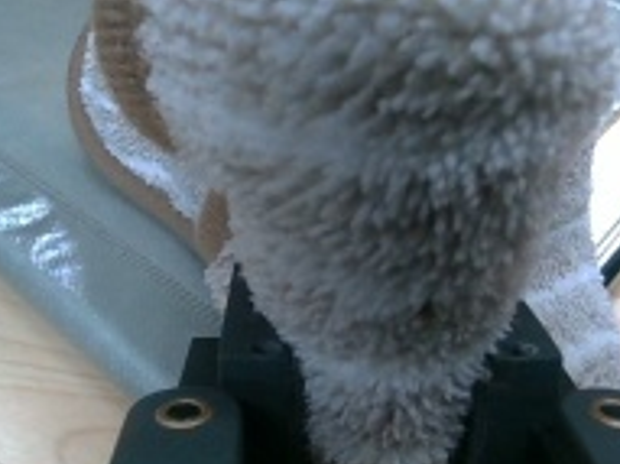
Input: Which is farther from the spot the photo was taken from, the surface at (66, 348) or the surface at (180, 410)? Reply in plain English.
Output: From the camera's viewpoint, the farther of the surface at (66, 348) and the surface at (180, 410) is the surface at (66, 348).
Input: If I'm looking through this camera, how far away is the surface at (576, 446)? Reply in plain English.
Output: The depth of the surface at (576, 446) is 6.7cm.
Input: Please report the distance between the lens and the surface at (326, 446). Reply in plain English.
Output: The surface at (326, 446) is at a depth of 8.1cm.
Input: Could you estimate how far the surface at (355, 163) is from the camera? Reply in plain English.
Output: The surface at (355, 163) lies at roughly 6.5cm from the camera.
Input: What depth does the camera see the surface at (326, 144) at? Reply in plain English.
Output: The distance from the camera to the surface at (326, 144) is 6.4cm.
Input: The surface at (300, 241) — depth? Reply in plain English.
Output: By my estimate, the surface at (300, 241) is 7.1cm from the camera.
